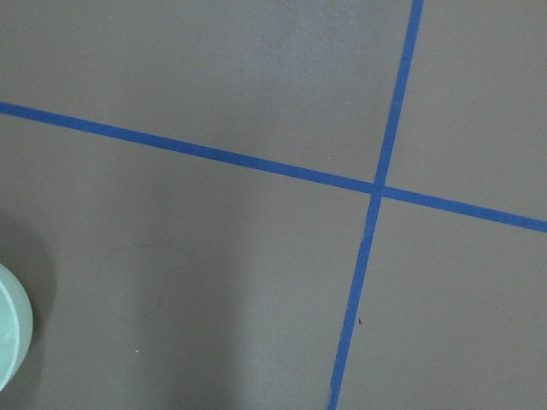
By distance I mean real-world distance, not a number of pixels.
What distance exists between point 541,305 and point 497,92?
0.20 metres

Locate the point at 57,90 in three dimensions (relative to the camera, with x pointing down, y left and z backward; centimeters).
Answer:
(-10.0, 19.2, -35.0)

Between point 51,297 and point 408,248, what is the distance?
1.061 feet

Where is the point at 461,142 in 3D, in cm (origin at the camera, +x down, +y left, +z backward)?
(-5.5, -16.8, -35.4)

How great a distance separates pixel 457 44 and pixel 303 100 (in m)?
0.15

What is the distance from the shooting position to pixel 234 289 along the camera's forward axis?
1.162ft

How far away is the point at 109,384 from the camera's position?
354mm

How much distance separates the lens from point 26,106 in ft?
1.15

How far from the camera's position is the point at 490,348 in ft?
1.17

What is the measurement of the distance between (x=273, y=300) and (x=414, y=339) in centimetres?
13.3

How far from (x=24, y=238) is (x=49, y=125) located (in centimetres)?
10.3

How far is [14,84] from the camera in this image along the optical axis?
35.0 centimetres

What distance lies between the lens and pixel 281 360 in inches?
14.00

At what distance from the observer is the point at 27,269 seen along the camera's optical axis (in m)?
0.35

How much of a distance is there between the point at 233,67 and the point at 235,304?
0.698 ft

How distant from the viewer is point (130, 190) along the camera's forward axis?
35.2 cm

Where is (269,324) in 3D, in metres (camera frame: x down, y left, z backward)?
(0.109, 0.004, -0.355)

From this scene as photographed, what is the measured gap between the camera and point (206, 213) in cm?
35.3
